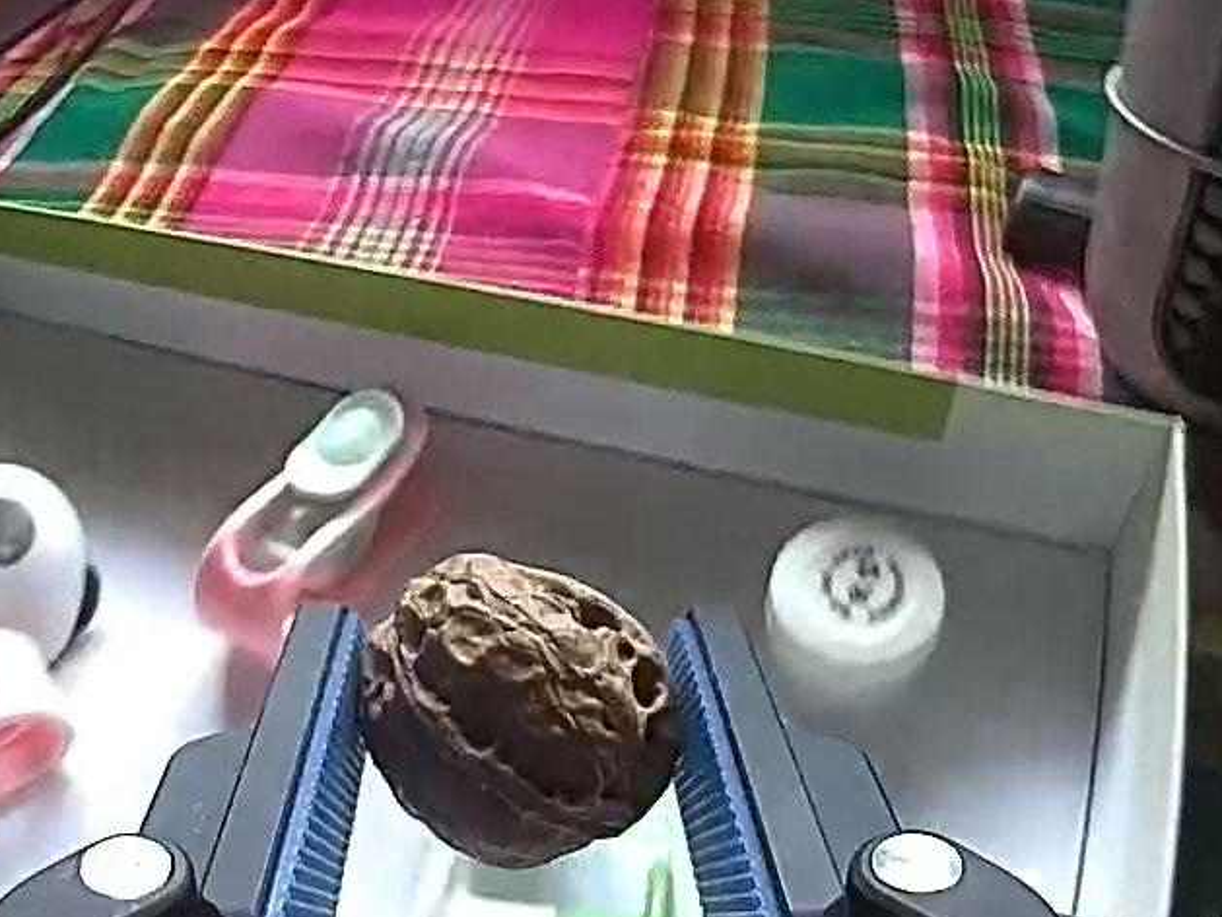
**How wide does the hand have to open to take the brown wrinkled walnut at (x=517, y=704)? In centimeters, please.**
3.0

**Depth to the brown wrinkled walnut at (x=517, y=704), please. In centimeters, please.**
10.3

